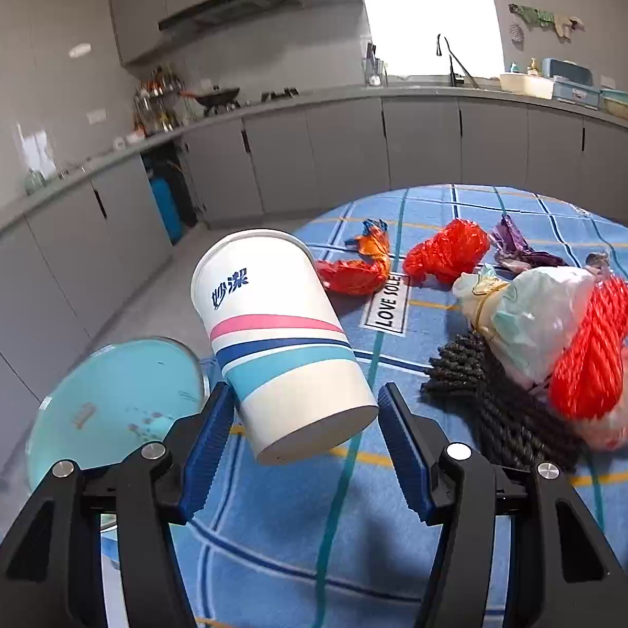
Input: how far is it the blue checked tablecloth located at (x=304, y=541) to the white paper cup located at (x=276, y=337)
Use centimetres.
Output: roughly 11.4 cm
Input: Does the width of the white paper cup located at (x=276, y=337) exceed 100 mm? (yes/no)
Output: no
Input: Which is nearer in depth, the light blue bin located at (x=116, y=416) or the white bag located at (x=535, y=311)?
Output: the white bag
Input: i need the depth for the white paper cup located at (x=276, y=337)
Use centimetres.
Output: roughly 11.3 cm
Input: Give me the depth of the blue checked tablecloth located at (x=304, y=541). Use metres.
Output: roughly 0.137 m
